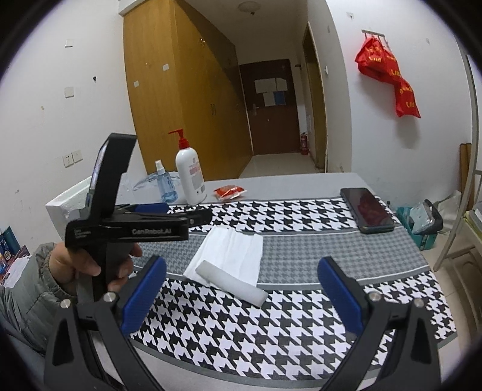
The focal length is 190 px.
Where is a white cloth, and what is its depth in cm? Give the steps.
Location: (236, 253)
Edges: (196, 252), (260, 263)
Apparent span = sqrt((260 - 196)^2 + (263 - 252)^2) = 65 px
True span ≈ 10.1 cm
Distance = focal length * true span / apparent span = 190 * 10.1 / 65 = 29.5 cm
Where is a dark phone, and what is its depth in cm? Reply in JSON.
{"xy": [372, 219], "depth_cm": 27.9}
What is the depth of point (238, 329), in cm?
17.4
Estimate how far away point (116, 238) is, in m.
0.13
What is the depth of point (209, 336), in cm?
16.9
